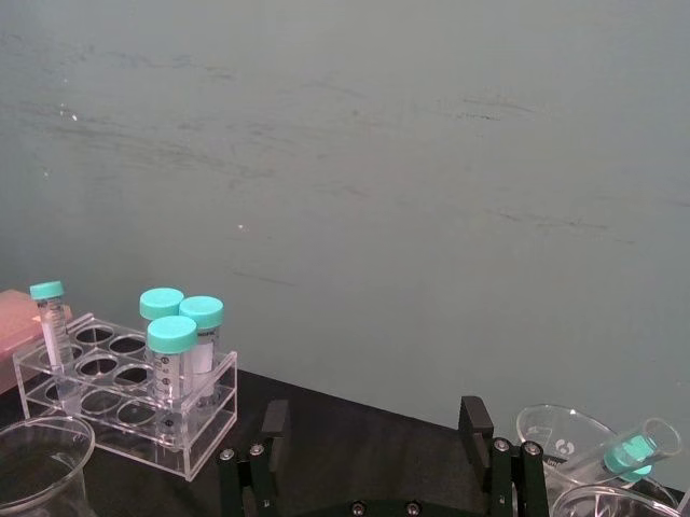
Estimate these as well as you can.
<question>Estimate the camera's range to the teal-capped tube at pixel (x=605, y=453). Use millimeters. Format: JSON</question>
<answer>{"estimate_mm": 261}</answer>
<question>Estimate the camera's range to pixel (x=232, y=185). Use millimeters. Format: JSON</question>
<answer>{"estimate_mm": 700}</answer>
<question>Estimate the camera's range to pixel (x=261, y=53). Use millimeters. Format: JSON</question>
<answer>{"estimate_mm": 614}</answer>
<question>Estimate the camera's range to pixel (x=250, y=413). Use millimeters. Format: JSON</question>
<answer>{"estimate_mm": 404}</answer>
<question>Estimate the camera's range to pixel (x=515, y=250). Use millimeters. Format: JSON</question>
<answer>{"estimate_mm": 618}</answer>
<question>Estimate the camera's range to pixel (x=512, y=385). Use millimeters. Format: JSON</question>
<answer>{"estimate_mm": 693}</answer>
